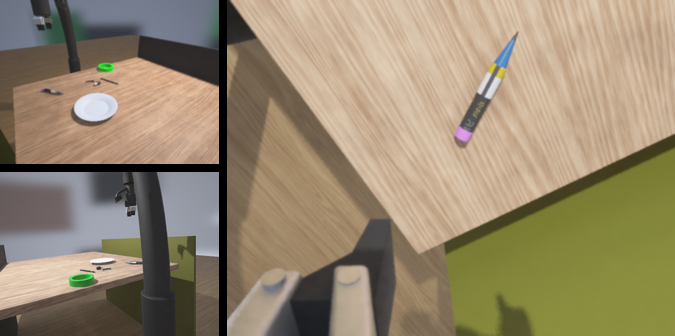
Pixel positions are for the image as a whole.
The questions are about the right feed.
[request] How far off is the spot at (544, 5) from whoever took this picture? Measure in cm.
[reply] About 33.0cm
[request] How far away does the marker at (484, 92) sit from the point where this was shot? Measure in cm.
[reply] About 34.6cm
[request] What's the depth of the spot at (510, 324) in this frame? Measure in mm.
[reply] About 452mm
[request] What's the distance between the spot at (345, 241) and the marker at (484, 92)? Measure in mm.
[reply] About 1074mm
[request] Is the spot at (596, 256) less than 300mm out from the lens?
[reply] No
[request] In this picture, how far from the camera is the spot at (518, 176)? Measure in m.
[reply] About 0.414m
